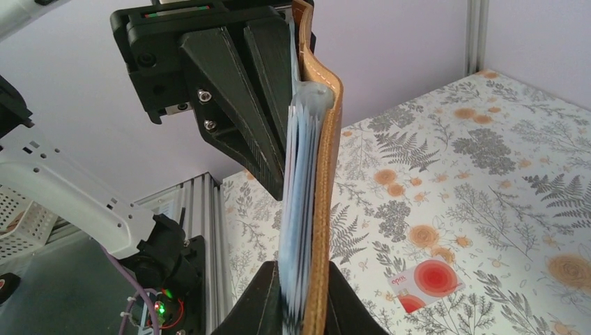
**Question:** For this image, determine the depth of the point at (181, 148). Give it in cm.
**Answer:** 71.0 centimetres

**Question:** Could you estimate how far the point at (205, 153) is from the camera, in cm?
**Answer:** 73.4 centimetres

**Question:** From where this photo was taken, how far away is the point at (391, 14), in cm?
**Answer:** 63.6 centimetres

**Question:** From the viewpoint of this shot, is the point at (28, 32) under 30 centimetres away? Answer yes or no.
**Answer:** no

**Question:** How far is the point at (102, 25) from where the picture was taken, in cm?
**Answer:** 53.2 centimetres

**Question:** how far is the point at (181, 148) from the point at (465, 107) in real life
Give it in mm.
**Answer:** 650 millimetres

